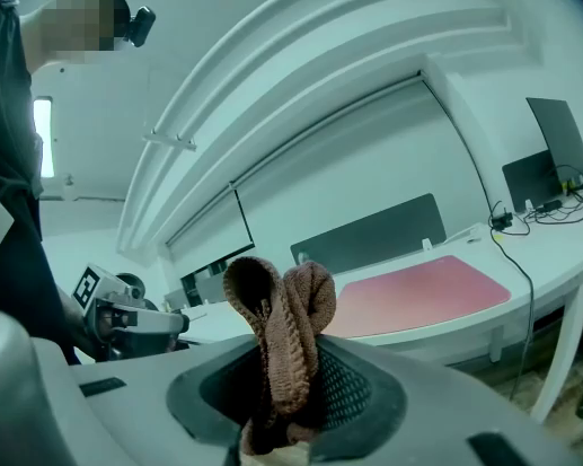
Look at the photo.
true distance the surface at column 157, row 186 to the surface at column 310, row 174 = 146.2 centimetres
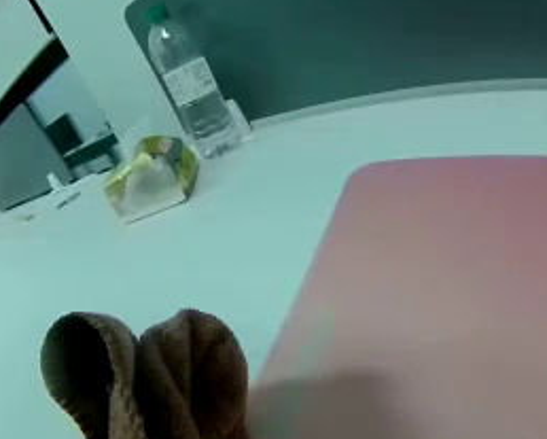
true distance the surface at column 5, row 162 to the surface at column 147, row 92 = 50.8 centimetres
